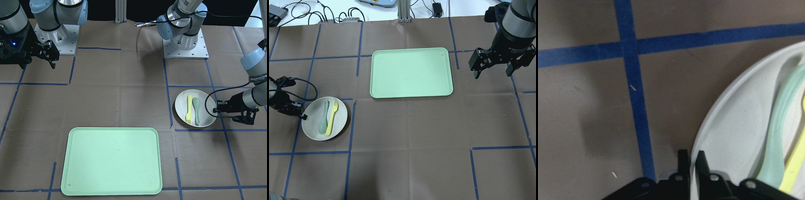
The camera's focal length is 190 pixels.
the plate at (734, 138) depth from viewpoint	17.7 cm
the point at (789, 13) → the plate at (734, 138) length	11.5 cm
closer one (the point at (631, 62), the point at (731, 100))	the point at (631, 62)
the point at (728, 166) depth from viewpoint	18.6 cm
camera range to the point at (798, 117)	18.8 cm
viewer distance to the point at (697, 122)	16.7 cm
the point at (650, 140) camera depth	15.9 cm
